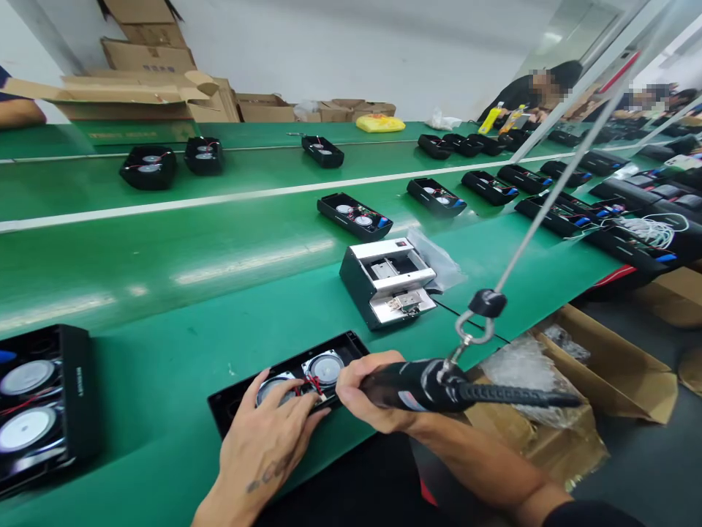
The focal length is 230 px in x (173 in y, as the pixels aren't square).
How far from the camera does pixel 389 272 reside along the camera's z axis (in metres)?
0.42

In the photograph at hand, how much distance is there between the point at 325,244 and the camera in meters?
0.62

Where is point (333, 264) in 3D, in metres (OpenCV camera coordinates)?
(-0.044, 0.005, 0.566)

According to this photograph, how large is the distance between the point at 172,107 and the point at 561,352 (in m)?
1.81

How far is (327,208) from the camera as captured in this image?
65.6 centimetres

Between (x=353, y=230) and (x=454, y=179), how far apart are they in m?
0.68

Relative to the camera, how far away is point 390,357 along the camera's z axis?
0.21 metres

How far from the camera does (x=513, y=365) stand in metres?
0.82

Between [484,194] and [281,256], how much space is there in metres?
0.87

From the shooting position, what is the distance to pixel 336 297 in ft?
1.67

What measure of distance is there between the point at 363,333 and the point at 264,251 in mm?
357

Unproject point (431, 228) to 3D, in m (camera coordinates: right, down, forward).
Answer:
(0.302, -0.173, 0.858)

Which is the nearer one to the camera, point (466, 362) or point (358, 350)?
point (358, 350)

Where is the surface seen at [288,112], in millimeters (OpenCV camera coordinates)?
(-634, -2037, 2340)

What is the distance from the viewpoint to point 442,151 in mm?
1139

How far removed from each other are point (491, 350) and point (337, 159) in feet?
3.14

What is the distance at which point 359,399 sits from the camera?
0.669ft

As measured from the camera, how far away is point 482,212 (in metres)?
0.93

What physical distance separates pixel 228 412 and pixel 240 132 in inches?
52.94
